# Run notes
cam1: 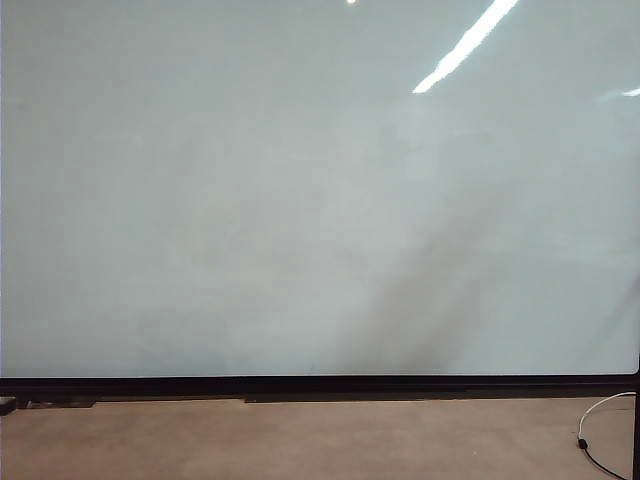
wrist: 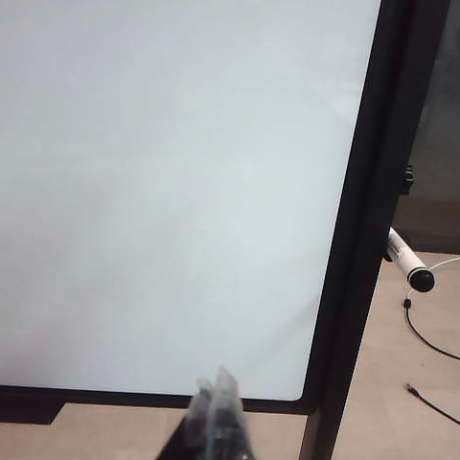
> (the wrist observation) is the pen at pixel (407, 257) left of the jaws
no
